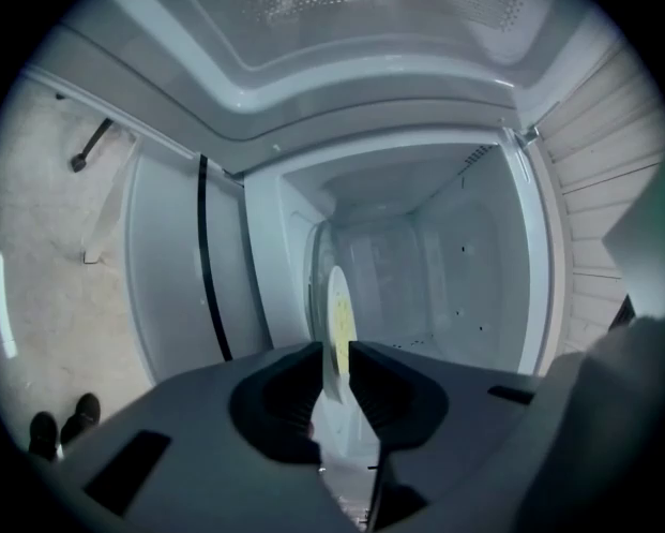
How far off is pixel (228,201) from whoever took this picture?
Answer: 10.8 centimetres.
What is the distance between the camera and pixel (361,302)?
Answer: 33.5 centimetres.
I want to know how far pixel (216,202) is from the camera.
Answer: 9.8 centimetres.
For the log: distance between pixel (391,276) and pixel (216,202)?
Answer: 31.3 centimetres.
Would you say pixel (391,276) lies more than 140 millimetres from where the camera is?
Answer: Yes.
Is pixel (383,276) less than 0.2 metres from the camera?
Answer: No.
